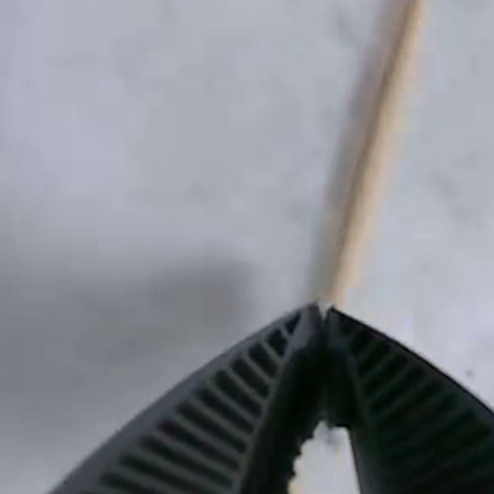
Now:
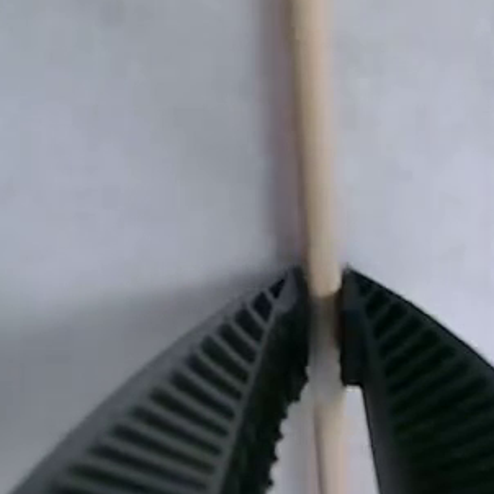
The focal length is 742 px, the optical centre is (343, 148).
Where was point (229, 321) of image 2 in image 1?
on the gripper
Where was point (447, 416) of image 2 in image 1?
on the gripper
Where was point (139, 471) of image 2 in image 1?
on the gripper
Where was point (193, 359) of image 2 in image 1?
on the gripper
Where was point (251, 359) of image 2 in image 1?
on the gripper
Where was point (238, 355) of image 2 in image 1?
on the gripper
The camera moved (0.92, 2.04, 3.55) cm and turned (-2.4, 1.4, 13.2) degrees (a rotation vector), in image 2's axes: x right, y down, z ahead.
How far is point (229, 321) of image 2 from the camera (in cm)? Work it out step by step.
In image 1: it moves with the camera, so can't triangulate
Depth by eye ~ 11.3 cm
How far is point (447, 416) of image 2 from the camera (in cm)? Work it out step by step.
In image 1: it moves with the camera, so can't triangulate
Depth by eye ~ 9.7 cm
